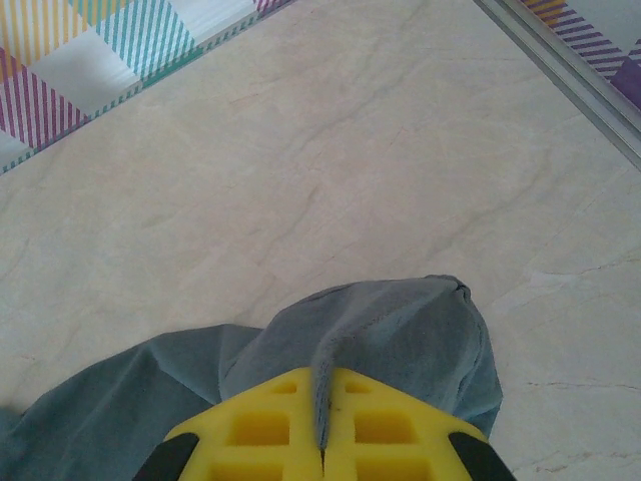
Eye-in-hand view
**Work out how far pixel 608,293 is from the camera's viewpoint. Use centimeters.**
29.3

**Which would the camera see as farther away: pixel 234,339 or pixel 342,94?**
pixel 342,94

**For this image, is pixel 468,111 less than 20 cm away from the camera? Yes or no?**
No.

